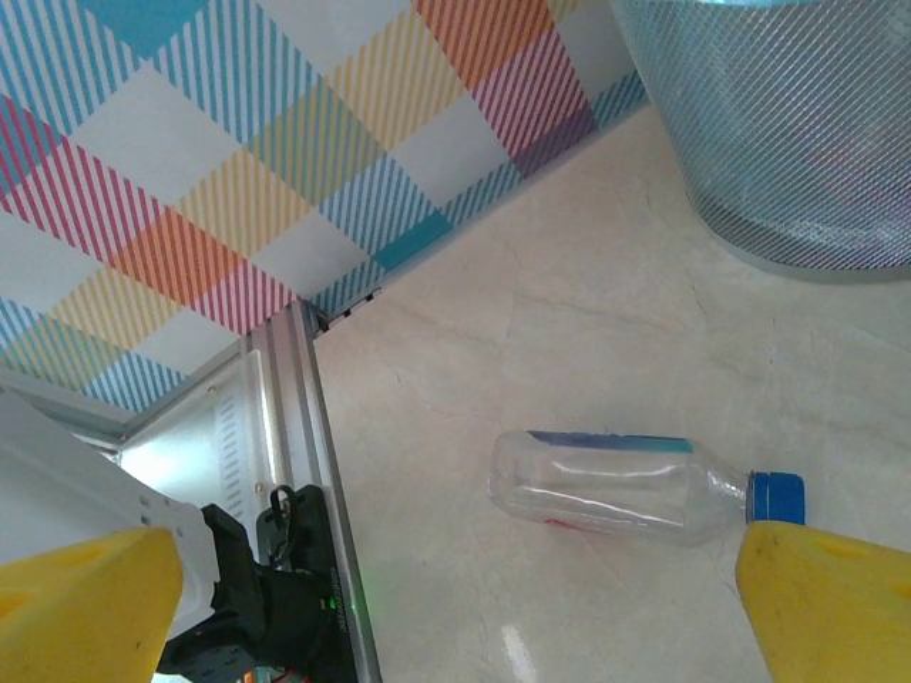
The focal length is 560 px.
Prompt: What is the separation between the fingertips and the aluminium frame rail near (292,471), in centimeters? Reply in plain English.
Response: 43.7 cm in a straight line.

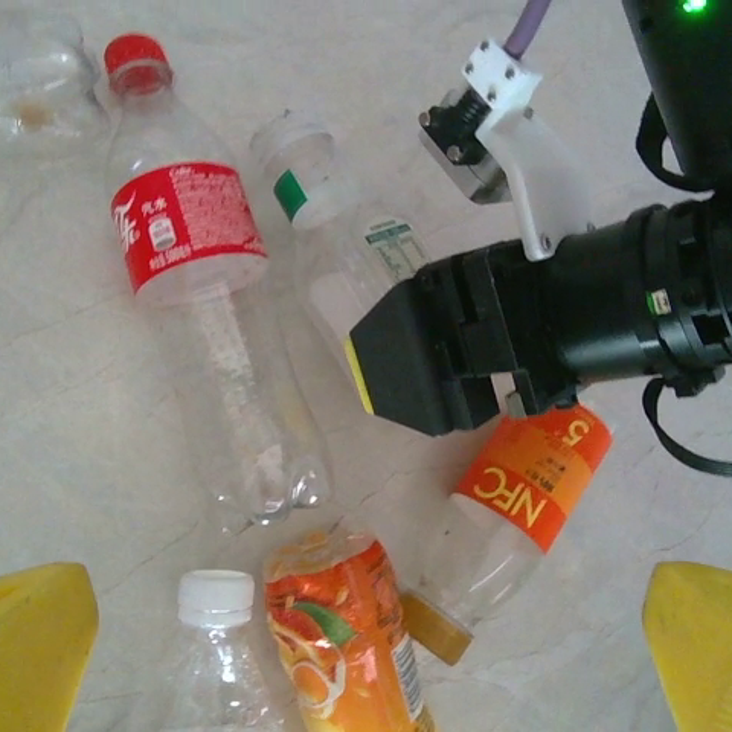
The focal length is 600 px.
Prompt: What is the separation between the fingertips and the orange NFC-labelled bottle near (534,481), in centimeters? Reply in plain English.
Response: 23.0 cm in a straight line.

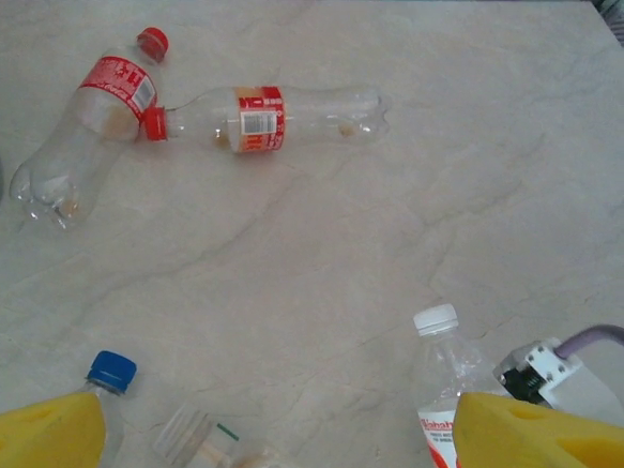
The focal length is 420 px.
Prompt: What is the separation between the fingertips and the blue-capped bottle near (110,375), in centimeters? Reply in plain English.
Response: 23.6 cm in a straight line.

